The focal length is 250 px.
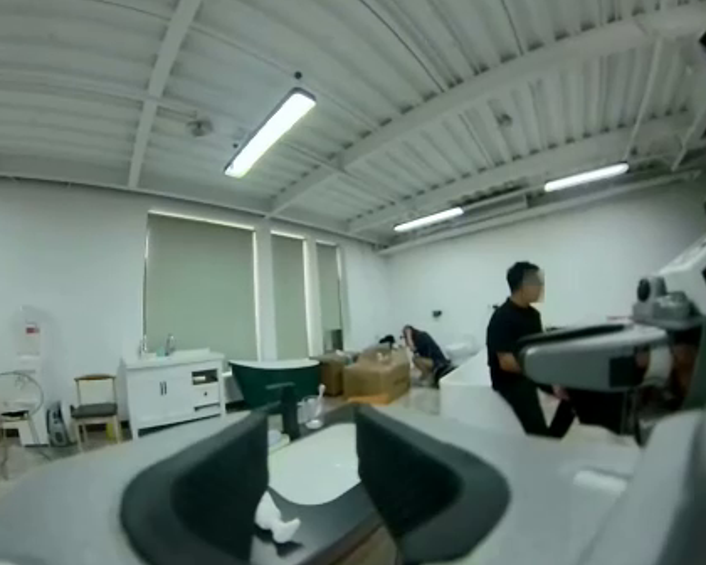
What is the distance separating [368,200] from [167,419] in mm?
3823

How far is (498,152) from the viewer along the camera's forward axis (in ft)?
9.12

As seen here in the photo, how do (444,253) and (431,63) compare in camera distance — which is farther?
(444,253)

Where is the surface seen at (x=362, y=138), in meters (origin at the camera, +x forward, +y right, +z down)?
(2.374, 0.129, -1.432)

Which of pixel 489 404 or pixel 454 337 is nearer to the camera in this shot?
pixel 489 404

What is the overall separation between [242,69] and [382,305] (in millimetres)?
4768

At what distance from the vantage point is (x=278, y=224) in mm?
3780

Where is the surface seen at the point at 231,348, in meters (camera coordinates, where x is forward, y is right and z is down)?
(2.964, -1.548, 0.872)

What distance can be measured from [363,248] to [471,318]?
2.50 m

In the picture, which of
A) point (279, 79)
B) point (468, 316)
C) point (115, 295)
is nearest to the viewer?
point (279, 79)

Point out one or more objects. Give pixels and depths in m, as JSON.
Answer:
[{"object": "bottle", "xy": [271, 517], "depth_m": 0.343}]

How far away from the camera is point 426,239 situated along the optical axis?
16.068 ft

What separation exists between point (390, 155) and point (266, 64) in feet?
5.64

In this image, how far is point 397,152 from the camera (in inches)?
105.89

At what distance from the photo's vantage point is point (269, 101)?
1695 millimetres

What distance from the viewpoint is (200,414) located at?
204.7cm

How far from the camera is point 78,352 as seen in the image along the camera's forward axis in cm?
154.7

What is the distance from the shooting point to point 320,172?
2.73m
